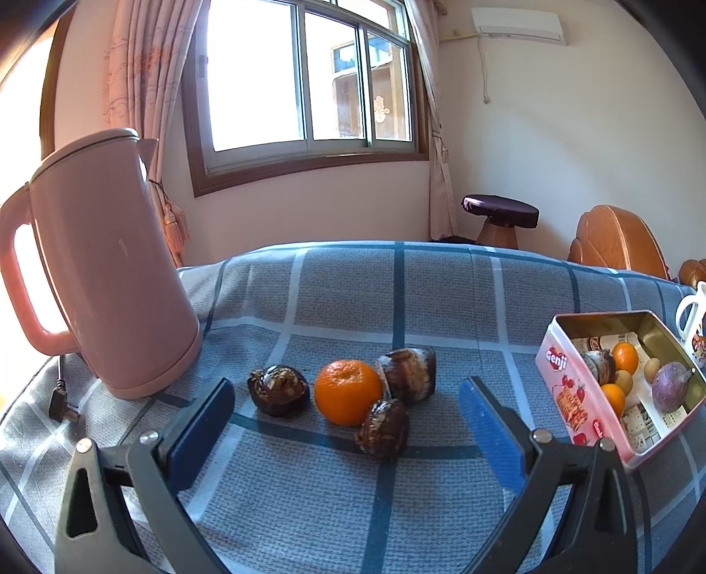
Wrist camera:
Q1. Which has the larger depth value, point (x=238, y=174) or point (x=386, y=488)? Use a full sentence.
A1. In terms of distance to the camera, between point (x=238, y=174) and point (x=386, y=488) the larger belongs to point (x=238, y=174).

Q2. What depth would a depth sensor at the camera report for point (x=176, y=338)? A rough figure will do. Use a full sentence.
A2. The camera depth at point (x=176, y=338) is 0.22 metres.

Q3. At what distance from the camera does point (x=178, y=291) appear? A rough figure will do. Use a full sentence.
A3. In camera coordinates, point (x=178, y=291) has a depth of 0.23 metres.

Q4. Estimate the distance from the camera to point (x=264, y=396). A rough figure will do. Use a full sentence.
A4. Point (x=264, y=396) appears at a camera distance of 0.17 metres.

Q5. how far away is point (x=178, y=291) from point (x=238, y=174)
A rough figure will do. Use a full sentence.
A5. Point (x=238, y=174) and point (x=178, y=291) sit about 0.88 metres from each other.

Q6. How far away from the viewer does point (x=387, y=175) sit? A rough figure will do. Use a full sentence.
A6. Looking through the camera, point (x=387, y=175) is about 1.63 metres away.

